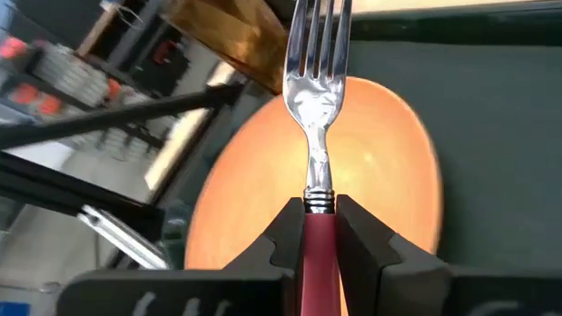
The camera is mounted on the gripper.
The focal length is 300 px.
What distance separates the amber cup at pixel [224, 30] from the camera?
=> Looks like 12in.
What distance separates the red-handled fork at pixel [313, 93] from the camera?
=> Looks like 5in.
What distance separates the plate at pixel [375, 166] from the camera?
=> Looks like 9in.
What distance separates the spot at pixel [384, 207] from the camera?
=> Looks like 8in.
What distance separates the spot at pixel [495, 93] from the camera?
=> Looks like 8in.
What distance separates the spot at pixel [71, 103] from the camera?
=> Looks like 73in.
